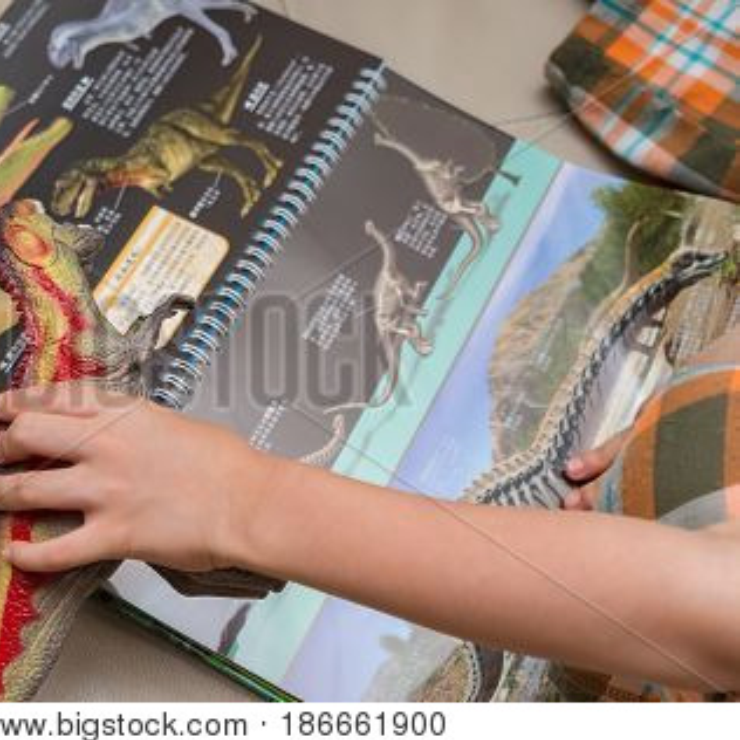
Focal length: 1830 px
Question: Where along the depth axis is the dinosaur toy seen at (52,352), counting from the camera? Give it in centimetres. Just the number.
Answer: 77.4

